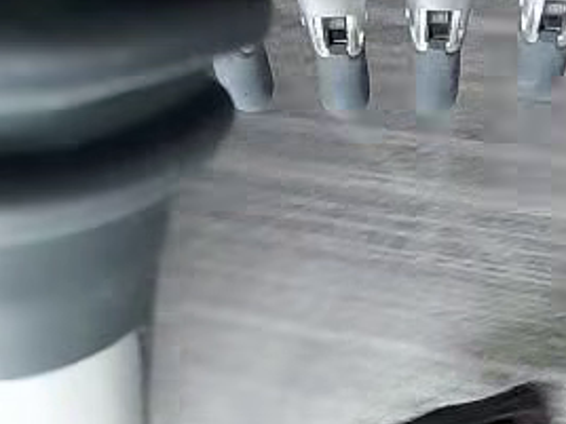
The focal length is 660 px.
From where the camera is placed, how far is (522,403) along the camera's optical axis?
541 mm

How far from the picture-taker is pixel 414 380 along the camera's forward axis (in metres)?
0.716

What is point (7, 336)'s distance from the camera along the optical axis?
3.04 inches

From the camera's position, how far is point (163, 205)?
8.0 centimetres

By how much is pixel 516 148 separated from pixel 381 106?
13.7 cm

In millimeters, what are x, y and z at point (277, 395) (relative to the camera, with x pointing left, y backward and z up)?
(3, -792, -217)

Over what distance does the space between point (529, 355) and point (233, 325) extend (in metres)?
0.334

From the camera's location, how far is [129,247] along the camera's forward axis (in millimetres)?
76

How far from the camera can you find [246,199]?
729 mm

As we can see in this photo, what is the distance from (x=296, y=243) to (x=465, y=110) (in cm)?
23.3

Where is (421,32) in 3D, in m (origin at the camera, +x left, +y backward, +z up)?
(-0.039, -0.184, 0.051)

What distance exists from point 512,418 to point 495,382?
0.155 meters

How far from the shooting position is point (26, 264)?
0.071 meters

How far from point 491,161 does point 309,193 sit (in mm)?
192

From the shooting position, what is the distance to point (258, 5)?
0.223ft

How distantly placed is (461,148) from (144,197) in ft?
1.928

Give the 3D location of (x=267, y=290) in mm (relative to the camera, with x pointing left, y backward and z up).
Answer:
(15, -753, -88)

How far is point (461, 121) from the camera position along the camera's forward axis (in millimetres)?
615
